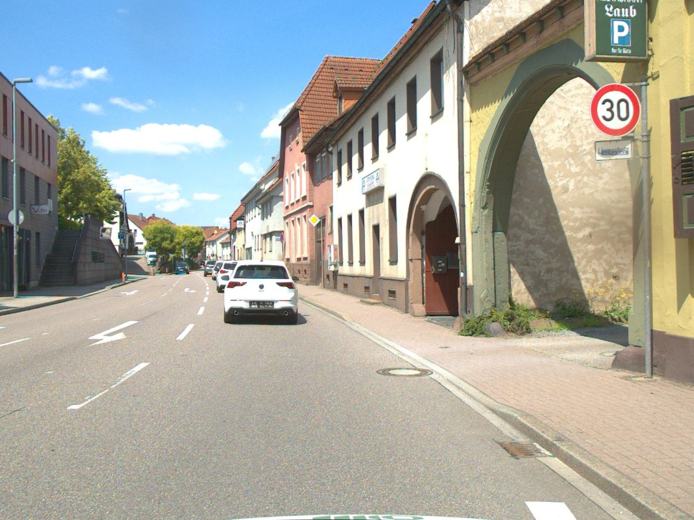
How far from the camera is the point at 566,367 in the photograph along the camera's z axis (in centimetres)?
919

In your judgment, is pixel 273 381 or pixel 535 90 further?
pixel 535 90

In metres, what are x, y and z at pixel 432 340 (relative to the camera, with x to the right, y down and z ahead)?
(1.53, 1.38, 12.64)

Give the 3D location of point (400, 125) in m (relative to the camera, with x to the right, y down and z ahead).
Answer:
(1.42, -3.45, 18.76)

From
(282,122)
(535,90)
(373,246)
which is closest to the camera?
(535,90)

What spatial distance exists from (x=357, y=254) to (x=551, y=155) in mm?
11845

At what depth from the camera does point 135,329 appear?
14559mm

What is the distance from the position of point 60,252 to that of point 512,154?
36140 millimetres

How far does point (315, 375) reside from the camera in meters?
9.04

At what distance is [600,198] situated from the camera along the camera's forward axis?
14.0 metres

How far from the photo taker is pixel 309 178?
3680 centimetres

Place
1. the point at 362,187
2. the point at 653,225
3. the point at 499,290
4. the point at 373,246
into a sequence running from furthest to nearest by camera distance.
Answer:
the point at 362,187 > the point at 373,246 > the point at 499,290 > the point at 653,225

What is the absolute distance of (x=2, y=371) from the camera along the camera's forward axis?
9.14m

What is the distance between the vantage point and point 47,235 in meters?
41.5

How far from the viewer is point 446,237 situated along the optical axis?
17963mm

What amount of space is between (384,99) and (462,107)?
7235mm

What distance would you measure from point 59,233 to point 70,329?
104ft

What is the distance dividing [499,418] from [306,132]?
105 ft

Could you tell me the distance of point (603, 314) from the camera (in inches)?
517

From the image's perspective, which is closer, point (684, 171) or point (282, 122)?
point (684, 171)

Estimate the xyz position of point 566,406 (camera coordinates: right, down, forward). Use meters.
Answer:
(2.12, 1.34, 6.81)

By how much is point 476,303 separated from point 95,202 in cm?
4462
